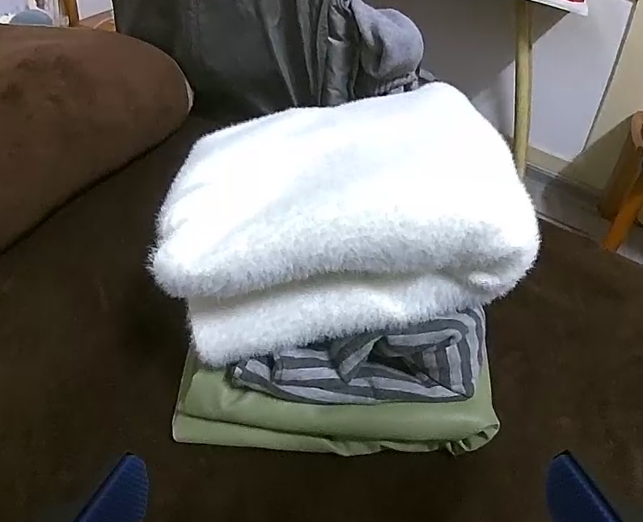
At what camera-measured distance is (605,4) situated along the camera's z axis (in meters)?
1.552

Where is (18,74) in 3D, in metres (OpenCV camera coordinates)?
(-0.383, -0.247, 0.517)

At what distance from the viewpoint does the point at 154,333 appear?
47.5 cm

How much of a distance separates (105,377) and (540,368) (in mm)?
438

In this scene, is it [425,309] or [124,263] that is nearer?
[425,309]

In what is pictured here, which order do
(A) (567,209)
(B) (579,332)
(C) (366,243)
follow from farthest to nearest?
(A) (567,209), (B) (579,332), (C) (366,243)

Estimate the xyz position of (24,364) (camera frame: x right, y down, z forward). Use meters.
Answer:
(-0.303, 0.097, 0.433)

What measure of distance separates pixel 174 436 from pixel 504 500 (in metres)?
0.288

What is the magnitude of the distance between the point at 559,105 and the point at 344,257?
2028 mm

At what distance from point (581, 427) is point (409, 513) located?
0.204 metres

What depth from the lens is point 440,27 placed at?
1.941 metres

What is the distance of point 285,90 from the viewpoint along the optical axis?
0.699 m

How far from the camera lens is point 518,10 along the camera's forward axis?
62.48 inches

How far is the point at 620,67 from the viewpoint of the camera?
1.640 meters

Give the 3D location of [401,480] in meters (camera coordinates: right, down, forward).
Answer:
(0.066, 0.180, 0.379)

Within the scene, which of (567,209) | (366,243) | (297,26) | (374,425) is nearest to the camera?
(366,243)

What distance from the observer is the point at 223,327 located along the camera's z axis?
12.34 inches

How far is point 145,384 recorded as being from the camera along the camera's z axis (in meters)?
0.428

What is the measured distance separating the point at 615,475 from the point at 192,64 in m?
0.777

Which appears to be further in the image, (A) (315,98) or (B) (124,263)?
(A) (315,98)

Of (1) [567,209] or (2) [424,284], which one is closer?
(2) [424,284]

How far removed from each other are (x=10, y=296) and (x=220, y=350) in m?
0.347

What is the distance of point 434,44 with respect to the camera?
6.556ft
